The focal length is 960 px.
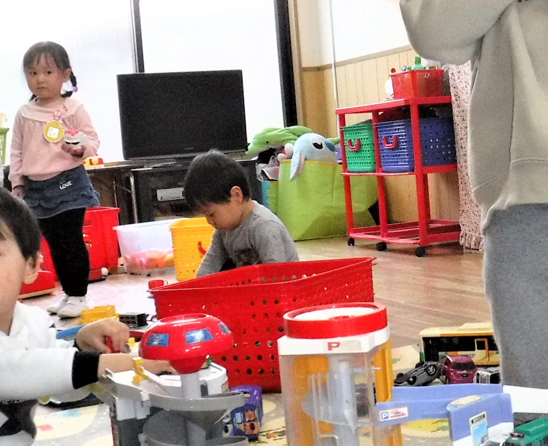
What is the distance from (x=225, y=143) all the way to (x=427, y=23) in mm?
4752

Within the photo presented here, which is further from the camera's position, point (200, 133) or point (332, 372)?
point (200, 133)

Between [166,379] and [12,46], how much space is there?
16.4ft

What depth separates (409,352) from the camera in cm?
231

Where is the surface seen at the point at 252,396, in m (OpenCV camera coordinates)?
(-0.04, 0.33, 1.84)

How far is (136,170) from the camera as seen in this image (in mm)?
5502

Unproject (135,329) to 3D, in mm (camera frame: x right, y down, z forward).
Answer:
(-346, 266, 2468)

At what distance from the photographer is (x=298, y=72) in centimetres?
635

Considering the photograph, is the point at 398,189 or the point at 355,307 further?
the point at 398,189

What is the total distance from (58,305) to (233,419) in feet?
8.40

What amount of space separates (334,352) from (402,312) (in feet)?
6.84

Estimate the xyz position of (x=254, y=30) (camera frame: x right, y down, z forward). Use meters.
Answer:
(-0.12, -1.27, 6.32)

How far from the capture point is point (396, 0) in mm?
5217

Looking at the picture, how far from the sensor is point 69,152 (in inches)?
137

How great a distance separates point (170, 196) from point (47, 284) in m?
1.27

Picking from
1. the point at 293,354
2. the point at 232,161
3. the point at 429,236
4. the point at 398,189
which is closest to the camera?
the point at 293,354

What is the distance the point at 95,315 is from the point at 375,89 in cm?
327

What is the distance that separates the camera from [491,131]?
3.70 feet

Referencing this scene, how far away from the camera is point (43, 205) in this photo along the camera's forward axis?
3.51 metres

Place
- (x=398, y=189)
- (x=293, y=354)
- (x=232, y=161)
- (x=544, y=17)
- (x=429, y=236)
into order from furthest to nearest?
(x=398, y=189), (x=429, y=236), (x=232, y=161), (x=544, y=17), (x=293, y=354)

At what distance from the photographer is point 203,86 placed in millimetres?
5828

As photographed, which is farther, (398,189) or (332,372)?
(398,189)

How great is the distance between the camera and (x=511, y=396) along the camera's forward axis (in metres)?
0.92
